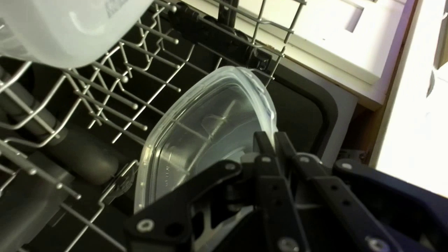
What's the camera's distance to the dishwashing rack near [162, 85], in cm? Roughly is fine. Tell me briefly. Depth: 40 centimeters.
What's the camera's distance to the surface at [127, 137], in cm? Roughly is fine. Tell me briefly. Depth: 35 centimeters.
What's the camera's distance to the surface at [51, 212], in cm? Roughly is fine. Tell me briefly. Depth: 29 centimeters.
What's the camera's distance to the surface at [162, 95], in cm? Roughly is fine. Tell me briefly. Depth: 40 centimeters.
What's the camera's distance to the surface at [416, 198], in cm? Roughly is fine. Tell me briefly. Depth: 10 centimeters.
